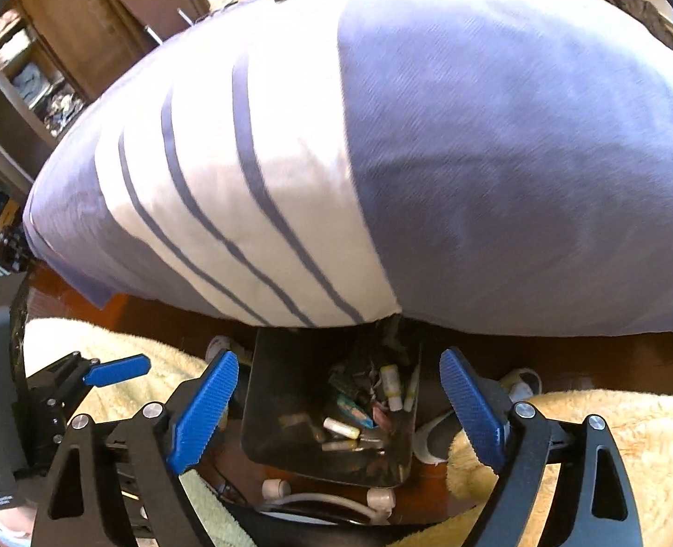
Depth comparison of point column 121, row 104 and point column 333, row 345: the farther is point column 333, row 345.
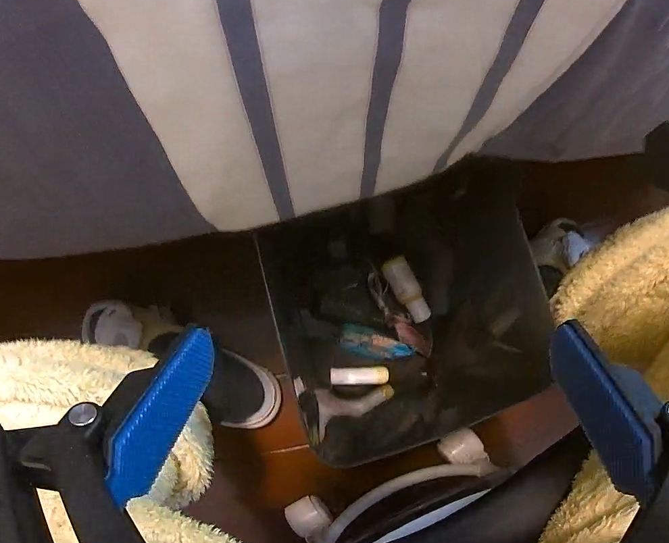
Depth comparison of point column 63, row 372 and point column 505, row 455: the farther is point column 505, row 455.
